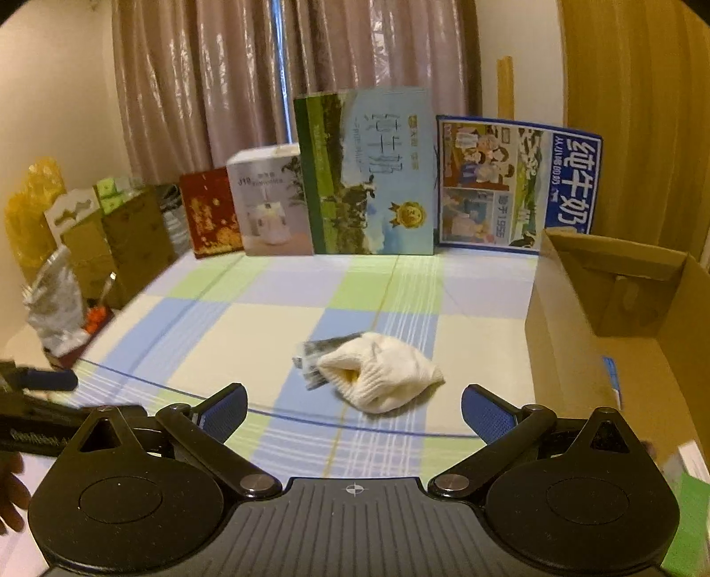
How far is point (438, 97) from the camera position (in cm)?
114.2

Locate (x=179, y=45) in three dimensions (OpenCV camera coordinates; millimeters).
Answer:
(-828, -1247, 1048)

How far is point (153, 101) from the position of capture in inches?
49.93

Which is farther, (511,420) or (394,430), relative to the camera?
(394,430)

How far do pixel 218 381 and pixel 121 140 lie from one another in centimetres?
190.8

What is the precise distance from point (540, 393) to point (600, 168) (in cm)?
40.3

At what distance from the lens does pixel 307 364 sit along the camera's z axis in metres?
0.329

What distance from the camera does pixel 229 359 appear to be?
37.4 cm

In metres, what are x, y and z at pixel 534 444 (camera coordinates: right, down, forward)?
(0.045, 0.034, 0.069)

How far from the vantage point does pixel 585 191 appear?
425 millimetres

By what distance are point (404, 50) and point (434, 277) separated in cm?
114.2

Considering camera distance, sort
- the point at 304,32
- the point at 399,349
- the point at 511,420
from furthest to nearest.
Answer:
the point at 304,32, the point at 399,349, the point at 511,420

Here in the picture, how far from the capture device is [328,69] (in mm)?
1115

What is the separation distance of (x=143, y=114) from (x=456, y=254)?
1823 millimetres

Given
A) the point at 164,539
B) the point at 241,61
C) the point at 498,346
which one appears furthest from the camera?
the point at 241,61

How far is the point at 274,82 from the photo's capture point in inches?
45.17

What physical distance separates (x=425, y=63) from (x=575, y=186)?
1030 millimetres

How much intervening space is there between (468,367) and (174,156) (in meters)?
1.764

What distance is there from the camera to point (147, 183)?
1552mm

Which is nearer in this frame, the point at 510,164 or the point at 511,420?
the point at 511,420

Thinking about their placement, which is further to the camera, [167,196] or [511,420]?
[167,196]

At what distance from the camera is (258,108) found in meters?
1.229

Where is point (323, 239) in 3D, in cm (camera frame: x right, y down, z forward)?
(-5.1, -11.6, 55.2)
